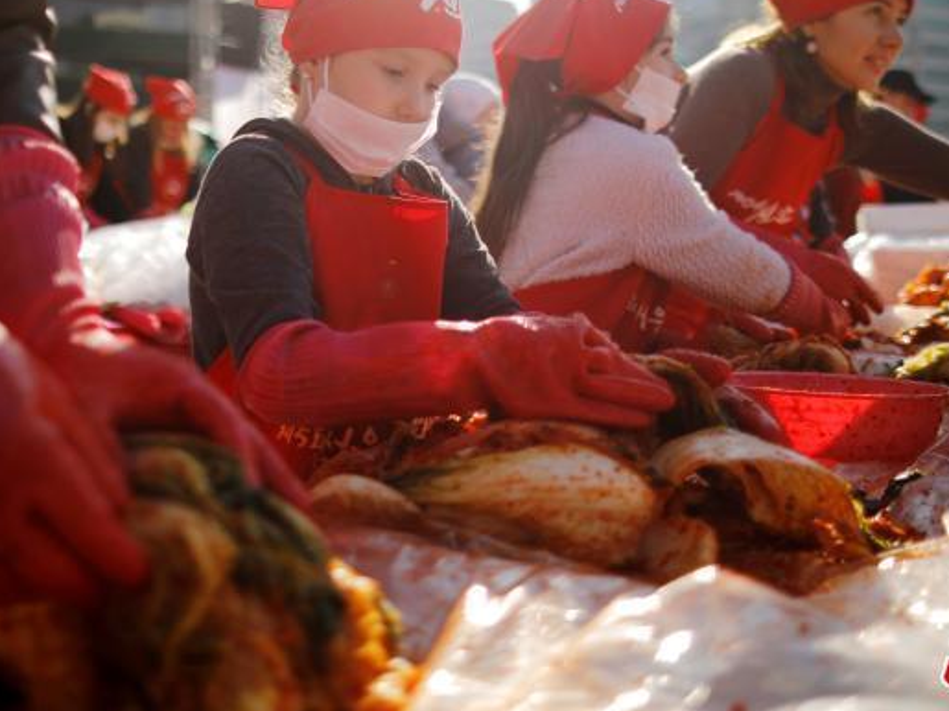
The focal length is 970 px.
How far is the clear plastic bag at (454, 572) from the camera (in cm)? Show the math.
Edges: (327, 527), (642, 590)
Actual span ≈ 33.9 cm
Span in the image = √((642 − 327)² + (590 − 527)²) = 321 px
Distance from the camera = focal length × actual span ÷ span in the image = 970 × 33.9 ÷ 321 = 102.4 cm
